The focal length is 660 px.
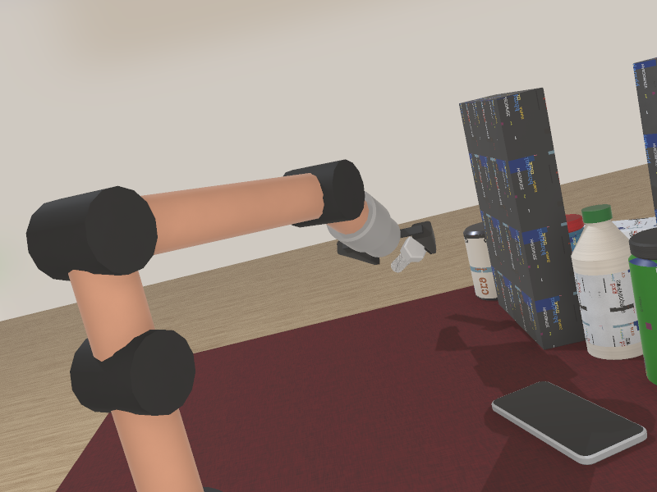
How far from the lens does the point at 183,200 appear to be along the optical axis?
556 millimetres

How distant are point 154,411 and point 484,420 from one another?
33.0 cm

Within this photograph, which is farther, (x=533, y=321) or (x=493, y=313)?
(x=493, y=313)

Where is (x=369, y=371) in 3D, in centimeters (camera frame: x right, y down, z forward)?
(5.2, 16.1, 84.8)

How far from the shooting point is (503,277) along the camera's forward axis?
906 mm

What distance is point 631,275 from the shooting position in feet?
2.051

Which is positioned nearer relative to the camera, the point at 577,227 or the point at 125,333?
the point at 125,333

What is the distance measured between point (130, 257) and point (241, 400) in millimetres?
411

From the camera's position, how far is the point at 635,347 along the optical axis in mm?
708

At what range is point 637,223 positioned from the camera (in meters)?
0.964

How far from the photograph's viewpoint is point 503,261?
2.895 ft

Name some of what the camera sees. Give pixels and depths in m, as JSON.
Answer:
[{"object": "box", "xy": [524, 214], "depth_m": 0.751}, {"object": "phone", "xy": [569, 422], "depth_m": 0.597}, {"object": "bolt", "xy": [408, 254], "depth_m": 0.912}, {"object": "bottle", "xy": [605, 287], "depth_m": 0.698}]

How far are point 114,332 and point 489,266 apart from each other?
0.633 meters

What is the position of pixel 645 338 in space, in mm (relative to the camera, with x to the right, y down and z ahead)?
(301, 88, 628)

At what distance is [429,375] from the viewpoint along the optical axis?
791 millimetres

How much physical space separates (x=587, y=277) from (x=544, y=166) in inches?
5.24

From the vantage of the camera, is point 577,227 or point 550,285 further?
point 577,227

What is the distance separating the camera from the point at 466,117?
2.928ft
